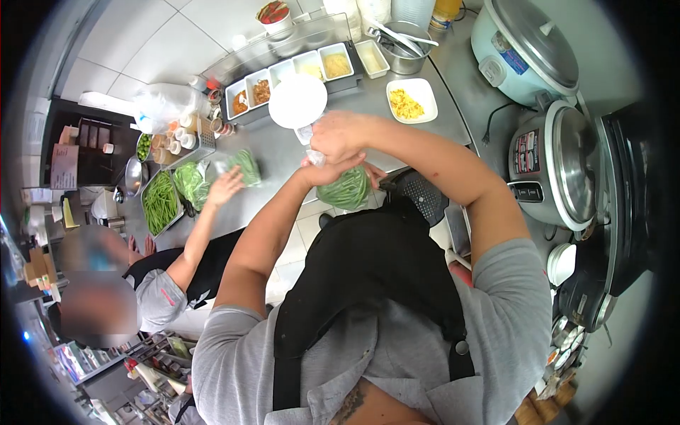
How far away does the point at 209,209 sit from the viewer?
63.5 centimetres

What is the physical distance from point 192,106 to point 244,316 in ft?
2.45

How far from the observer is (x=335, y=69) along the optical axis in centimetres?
61.5

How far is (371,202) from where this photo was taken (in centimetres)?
141.9

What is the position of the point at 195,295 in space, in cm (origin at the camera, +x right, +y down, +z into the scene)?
(-57.8, 39.5, 73.5)

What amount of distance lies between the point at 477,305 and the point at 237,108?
819 millimetres

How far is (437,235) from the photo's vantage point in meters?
1.31

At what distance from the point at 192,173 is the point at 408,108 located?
0.82 metres

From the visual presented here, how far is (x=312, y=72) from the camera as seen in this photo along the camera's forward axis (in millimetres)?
633

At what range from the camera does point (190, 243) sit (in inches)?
23.63

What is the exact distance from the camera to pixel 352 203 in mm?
440

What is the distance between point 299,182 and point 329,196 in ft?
0.23

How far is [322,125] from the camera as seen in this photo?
35.3 centimetres

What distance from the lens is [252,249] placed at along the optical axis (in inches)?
15.66

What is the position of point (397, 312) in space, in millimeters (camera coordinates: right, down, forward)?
(79, 130, 226)

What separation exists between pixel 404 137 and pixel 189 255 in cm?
69.5

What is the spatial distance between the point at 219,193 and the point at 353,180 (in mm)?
461

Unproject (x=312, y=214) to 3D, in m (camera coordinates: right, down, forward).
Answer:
(-0.132, 0.083, 1.581)
